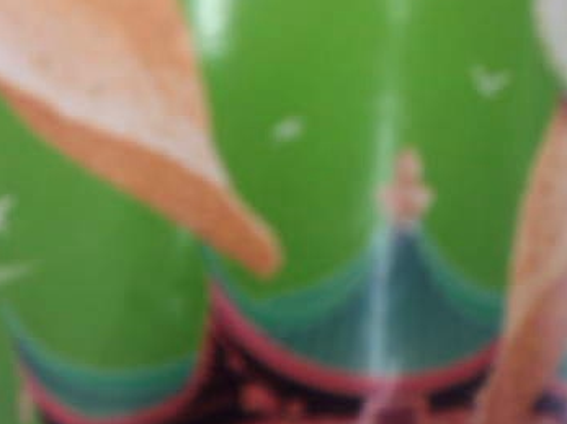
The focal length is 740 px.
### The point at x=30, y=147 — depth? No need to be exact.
The depth of the point at x=30, y=147 is 2 in.

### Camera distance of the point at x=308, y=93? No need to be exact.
The distance from the camera to the point at x=308, y=93 is 2 in.

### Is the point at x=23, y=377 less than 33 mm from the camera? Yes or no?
no

